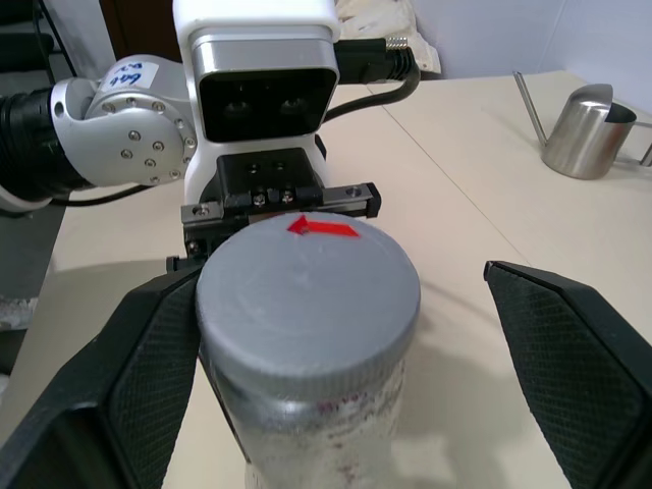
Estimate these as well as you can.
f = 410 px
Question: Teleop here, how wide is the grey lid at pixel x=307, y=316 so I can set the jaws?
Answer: In reality, the grey lid at pixel x=307, y=316 is 4.6 cm wide.

